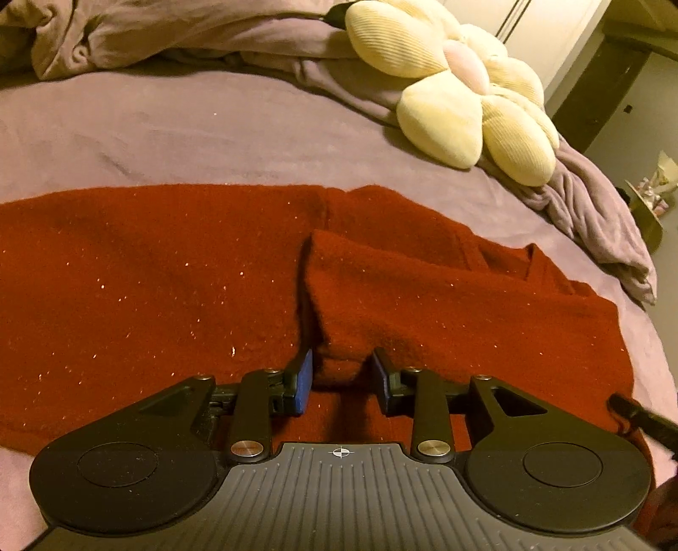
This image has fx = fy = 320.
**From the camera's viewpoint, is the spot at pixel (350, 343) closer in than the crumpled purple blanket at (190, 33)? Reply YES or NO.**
YES

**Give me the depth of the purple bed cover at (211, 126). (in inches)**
11.3 in, roughly.

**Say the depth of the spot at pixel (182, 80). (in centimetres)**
The depth is 34.5 cm.

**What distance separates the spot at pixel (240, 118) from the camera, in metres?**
About 0.317 m from the camera.

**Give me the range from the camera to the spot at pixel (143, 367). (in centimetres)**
Maybe 12.1 cm.

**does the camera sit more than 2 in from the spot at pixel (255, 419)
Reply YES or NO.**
YES

